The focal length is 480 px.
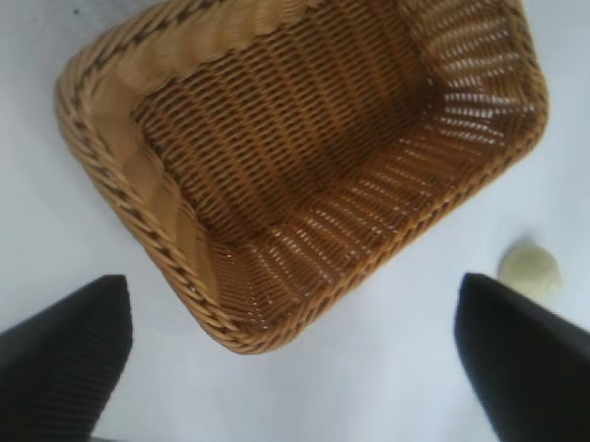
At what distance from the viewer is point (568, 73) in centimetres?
49.3

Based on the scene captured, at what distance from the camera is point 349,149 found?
1.259 ft

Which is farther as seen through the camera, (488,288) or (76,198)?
(76,198)

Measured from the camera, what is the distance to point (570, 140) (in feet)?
1.688

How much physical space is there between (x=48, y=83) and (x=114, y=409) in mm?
239

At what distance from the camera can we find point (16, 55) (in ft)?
0.932

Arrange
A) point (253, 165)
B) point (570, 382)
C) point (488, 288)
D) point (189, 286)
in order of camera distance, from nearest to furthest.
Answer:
1. point (570, 382)
2. point (488, 288)
3. point (189, 286)
4. point (253, 165)

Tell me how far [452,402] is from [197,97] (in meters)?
0.446

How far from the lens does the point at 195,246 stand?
28.8 cm

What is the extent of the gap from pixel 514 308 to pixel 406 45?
33.2cm

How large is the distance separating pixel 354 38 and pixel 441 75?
86mm

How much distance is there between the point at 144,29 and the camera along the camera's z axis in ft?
0.764

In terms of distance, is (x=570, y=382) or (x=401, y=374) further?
(x=401, y=374)

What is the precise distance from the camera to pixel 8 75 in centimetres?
28.4

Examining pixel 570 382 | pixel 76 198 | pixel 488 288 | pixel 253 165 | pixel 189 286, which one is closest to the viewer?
pixel 570 382

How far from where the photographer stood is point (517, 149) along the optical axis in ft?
1.148

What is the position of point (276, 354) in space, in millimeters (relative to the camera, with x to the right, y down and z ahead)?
(-20, 128, 411)

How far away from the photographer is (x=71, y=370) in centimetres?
9.3

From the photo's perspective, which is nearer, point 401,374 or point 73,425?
point 73,425

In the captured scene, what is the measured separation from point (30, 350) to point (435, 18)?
14.39 inches

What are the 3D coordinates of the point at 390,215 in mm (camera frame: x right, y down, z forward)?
(65, 6, 337)

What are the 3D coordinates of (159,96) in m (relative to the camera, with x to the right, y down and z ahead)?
(-0.093, -0.074, 0.316)

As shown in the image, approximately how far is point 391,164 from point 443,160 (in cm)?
4.2
